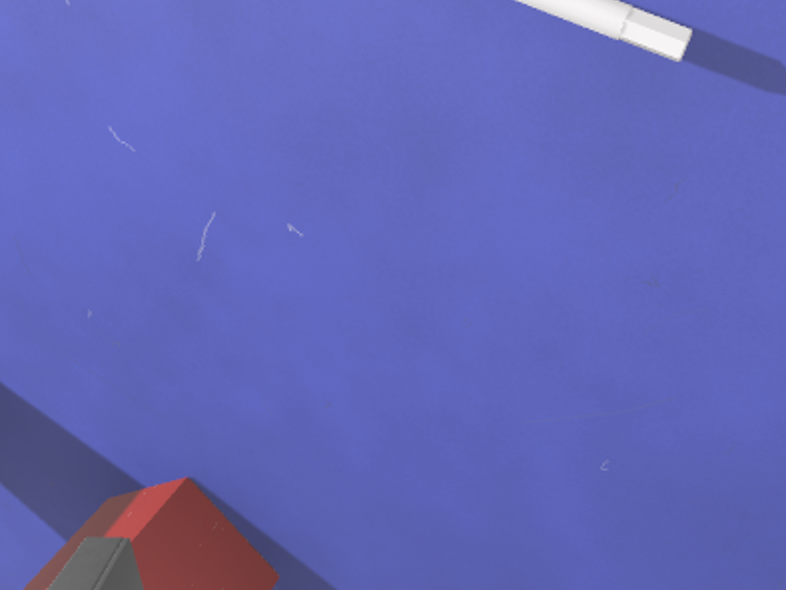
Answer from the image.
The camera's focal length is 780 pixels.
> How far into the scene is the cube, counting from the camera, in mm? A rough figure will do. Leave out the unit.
241
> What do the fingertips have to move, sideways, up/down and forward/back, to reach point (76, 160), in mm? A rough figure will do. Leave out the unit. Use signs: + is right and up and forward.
[-102, 21, 108]
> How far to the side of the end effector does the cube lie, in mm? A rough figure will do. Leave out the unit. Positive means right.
-100
